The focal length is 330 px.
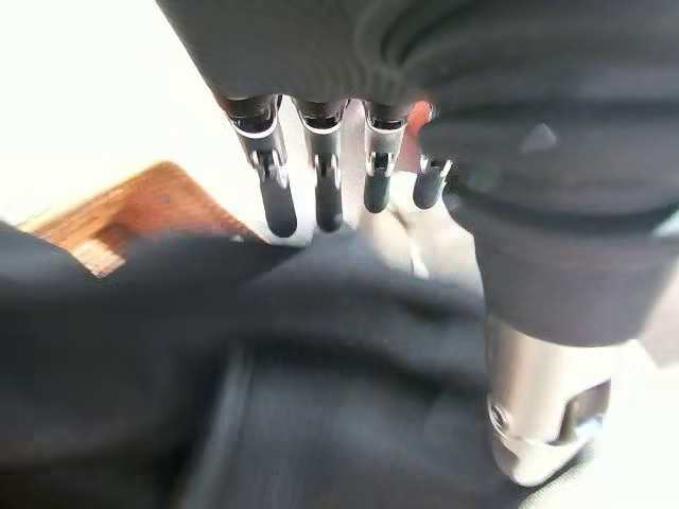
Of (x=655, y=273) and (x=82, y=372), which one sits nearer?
(x=655, y=273)

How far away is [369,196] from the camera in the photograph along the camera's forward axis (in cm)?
15.8

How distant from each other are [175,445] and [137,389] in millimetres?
30

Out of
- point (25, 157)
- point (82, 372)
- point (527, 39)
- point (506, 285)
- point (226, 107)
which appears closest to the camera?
point (527, 39)

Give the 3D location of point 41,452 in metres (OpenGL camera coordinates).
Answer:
(-0.118, -0.069, -0.127)

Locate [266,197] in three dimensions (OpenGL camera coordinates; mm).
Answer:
(-37, 35, -152)

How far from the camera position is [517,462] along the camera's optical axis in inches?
3.22

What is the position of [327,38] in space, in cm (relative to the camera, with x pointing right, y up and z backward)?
(-0.4, 4.5, -6.3)

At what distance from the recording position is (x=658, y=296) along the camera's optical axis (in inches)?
2.16

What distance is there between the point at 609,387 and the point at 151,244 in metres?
0.222

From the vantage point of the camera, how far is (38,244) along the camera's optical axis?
18.0 cm

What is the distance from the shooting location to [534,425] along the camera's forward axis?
74 millimetres

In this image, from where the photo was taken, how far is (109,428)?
137 millimetres

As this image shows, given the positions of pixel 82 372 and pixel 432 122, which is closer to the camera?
pixel 432 122

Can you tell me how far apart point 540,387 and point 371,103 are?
94 millimetres

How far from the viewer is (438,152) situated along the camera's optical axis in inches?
2.67

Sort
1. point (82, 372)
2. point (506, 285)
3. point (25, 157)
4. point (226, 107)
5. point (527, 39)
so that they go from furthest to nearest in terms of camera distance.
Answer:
point (25, 157)
point (82, 372)
point (226, 107)
point (506, 285)
point (527, 39)

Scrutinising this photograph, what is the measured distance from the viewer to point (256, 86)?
3.31 inches

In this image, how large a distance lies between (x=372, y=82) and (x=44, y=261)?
0.189 metres

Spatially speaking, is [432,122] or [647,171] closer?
[647,171]

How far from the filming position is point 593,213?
52 mm

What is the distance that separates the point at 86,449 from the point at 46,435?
0.050 ft
